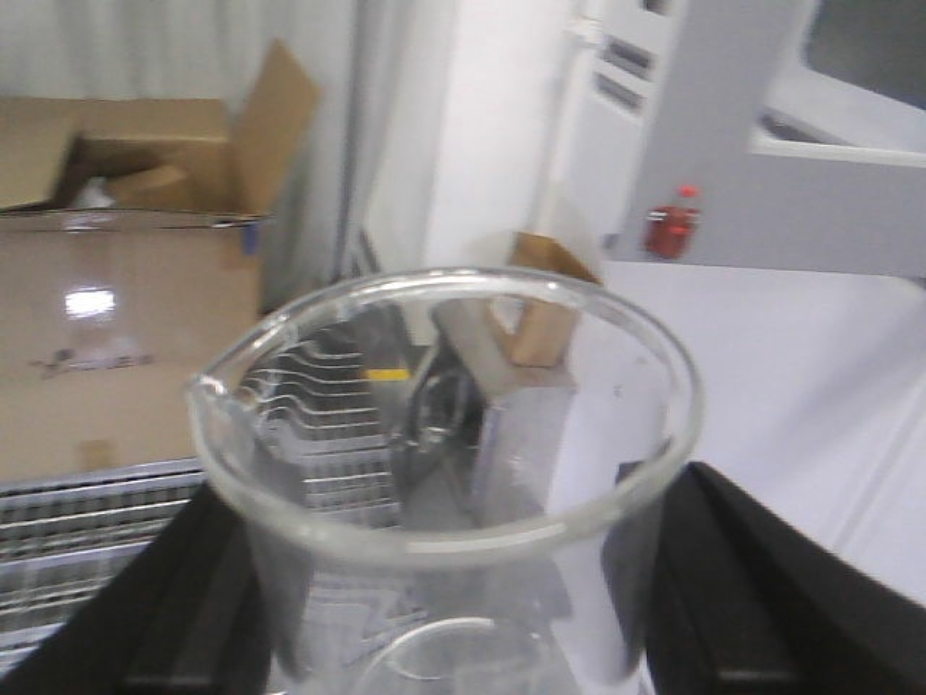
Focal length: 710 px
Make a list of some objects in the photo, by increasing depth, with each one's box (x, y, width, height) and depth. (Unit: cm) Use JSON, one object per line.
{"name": "large cardboard box", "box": [0, 229, 259, 250], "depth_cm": 110.5}
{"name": "metal wire rack", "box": [0, 459, 203, 217], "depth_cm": 116.3}
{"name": "small brown cardboard box", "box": [0, 42, 318, 188], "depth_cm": 143.5}

